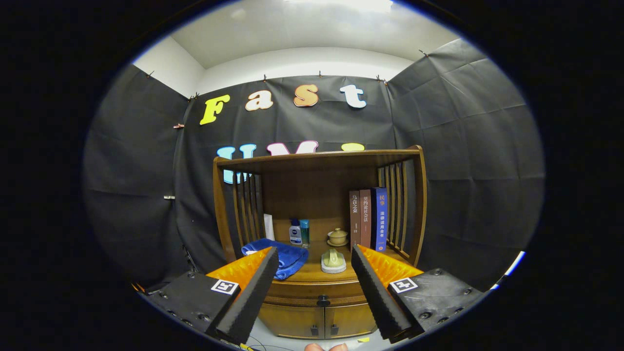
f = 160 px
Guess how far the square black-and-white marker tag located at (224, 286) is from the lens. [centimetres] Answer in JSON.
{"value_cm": 5.8}
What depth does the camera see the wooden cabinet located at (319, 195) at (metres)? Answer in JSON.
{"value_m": 0.687}
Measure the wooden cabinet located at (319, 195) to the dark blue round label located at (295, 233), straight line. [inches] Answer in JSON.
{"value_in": 8.4}
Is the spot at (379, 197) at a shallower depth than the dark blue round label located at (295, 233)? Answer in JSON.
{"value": true}
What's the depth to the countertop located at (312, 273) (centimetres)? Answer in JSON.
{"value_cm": 40.5}
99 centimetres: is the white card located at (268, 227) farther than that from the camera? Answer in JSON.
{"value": false}
